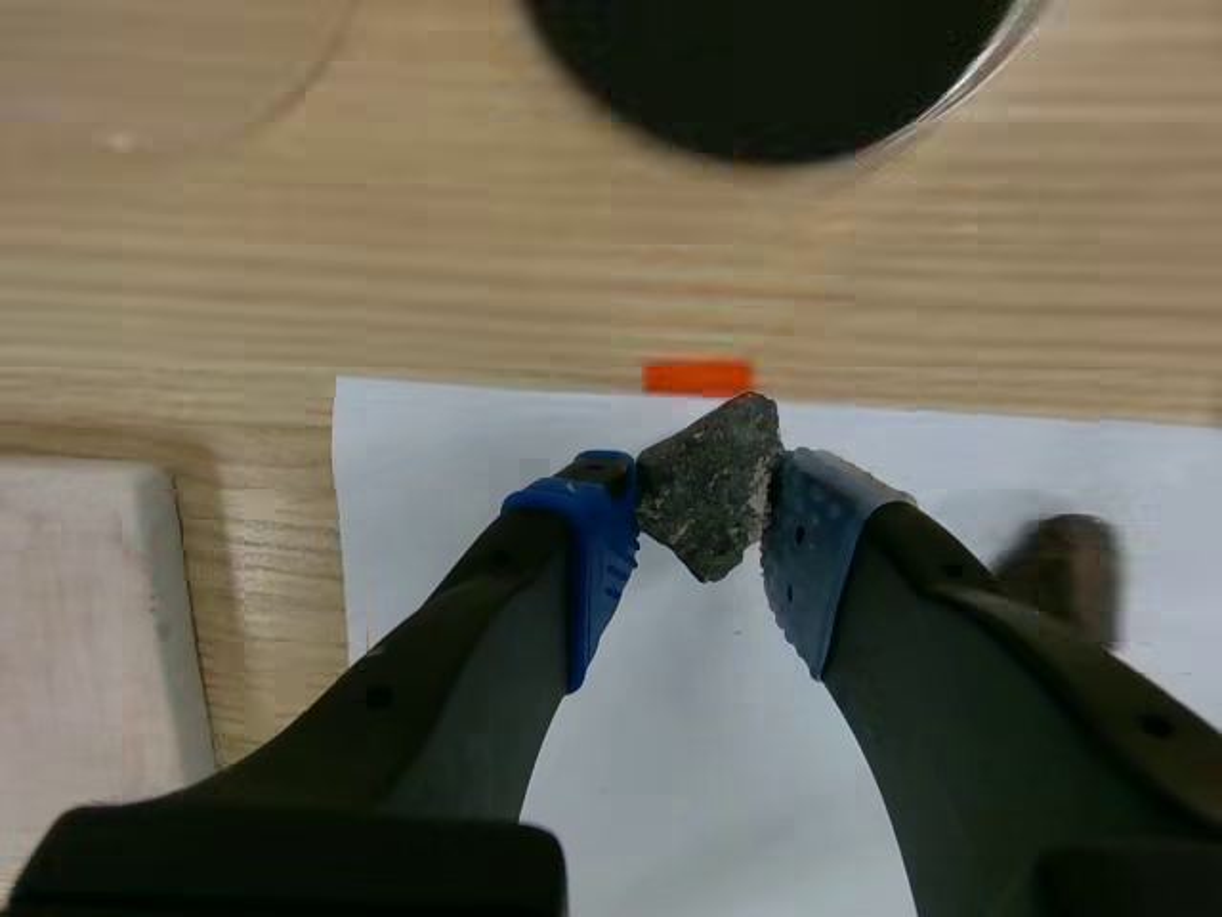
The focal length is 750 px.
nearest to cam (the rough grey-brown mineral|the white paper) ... The rough grey-brown mineral
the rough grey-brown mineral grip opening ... 2.2 cm
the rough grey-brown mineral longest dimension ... 3.3 cm
